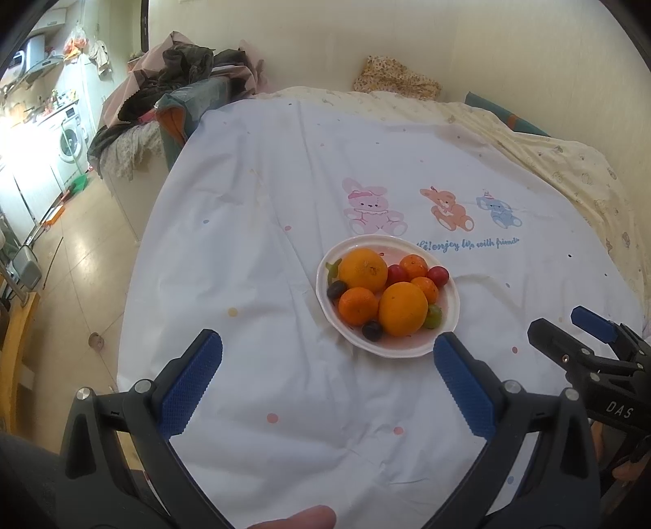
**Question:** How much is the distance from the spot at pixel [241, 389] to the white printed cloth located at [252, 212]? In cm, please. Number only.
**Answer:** 27.7

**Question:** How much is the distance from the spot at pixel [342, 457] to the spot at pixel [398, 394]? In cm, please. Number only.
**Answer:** 9.3

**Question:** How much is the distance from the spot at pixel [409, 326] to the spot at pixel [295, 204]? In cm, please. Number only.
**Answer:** 27.9

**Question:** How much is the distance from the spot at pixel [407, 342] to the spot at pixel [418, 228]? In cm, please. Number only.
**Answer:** 22.4

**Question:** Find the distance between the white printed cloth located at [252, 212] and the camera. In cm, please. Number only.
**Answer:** 39.3

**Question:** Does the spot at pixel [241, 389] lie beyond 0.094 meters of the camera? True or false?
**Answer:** True.

